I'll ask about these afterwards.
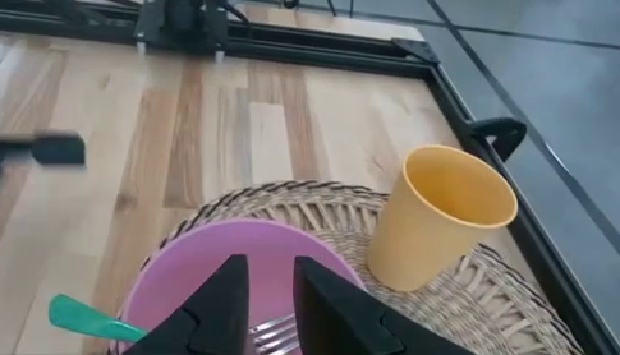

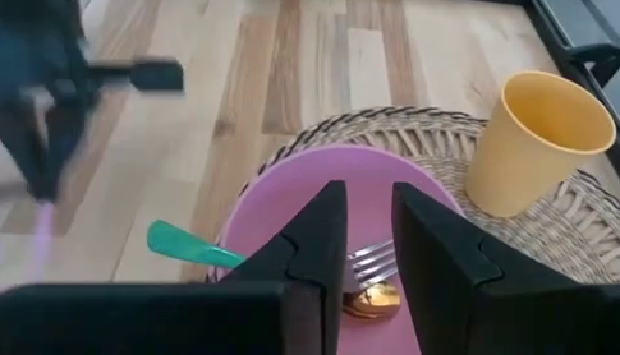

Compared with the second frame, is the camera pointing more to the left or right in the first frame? right
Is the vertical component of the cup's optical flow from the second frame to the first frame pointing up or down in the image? down
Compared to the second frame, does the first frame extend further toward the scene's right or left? right
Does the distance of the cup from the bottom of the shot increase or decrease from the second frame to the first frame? decrease
